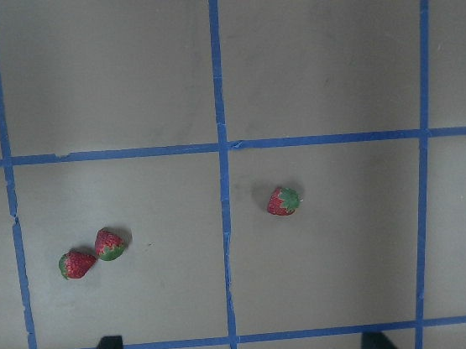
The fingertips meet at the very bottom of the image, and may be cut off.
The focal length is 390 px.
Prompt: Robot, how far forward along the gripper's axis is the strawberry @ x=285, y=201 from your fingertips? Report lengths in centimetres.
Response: 28 cm

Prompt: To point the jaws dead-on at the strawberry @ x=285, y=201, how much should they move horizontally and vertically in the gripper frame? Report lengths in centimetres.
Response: right: 7 cm, up: 3 cm

